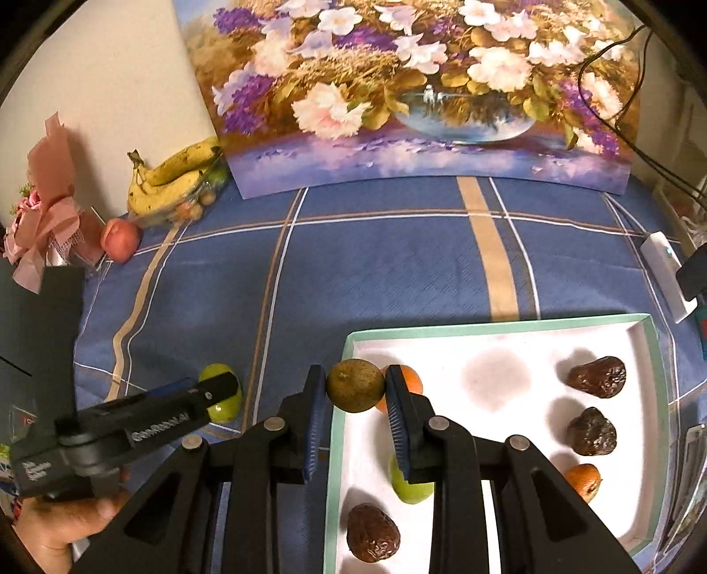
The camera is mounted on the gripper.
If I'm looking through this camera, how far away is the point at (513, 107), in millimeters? 202 millimeters
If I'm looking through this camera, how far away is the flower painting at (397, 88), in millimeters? 217 millimeters
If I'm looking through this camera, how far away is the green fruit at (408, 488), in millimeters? 131 millimeters
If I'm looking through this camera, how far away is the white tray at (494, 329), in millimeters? 174 millimeters
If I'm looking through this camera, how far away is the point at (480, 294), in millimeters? 205 millimeters
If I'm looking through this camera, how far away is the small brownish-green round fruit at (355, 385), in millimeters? 110 millimeters
